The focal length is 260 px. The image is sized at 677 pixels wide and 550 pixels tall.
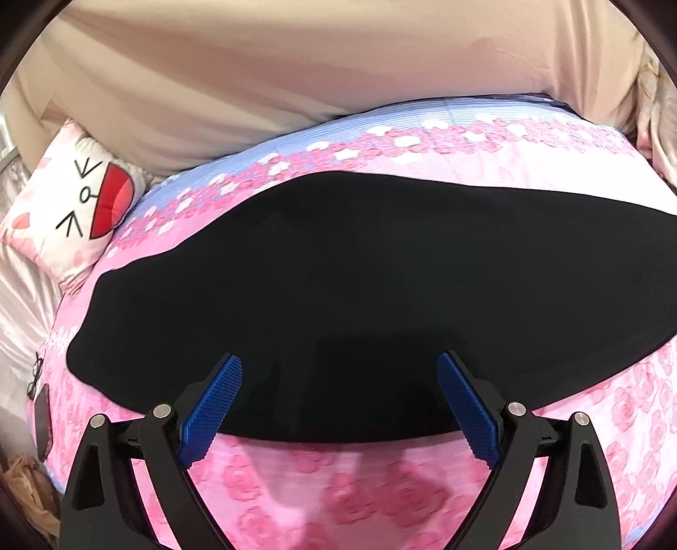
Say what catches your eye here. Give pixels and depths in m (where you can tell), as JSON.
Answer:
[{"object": "cat-face pillow", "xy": [68, 207]}, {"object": "bed", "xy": [529, 152], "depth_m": 0.255}, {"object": "black pants", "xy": [360, 296], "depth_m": 0.174}, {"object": "beige fabric backdrop", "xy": [296, 72], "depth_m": 0.297}]

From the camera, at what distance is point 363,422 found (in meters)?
0.127

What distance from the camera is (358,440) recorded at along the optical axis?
0.405ft

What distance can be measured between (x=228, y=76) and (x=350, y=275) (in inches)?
15.43

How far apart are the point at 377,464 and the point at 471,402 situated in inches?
2.83

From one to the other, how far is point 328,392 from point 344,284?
0.244ft

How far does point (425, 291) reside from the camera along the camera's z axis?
164 millimetres

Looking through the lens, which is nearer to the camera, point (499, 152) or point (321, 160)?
point (499, 152)

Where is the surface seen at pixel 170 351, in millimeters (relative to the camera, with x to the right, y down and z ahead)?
(-144, 57, 182)

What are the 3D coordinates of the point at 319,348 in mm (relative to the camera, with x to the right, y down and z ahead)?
(-14, 39, 158)

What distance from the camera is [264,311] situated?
18.4 cm

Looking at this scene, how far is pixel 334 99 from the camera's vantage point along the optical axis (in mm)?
362

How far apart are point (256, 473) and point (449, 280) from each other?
0.176 metres

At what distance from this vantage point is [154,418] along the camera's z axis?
60mm

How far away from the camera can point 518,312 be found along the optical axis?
0.139 metres

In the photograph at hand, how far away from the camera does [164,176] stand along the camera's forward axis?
1.637 feet

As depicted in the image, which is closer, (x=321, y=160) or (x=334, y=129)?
(x=321, y=160)

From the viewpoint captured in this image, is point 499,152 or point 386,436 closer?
point 386,436
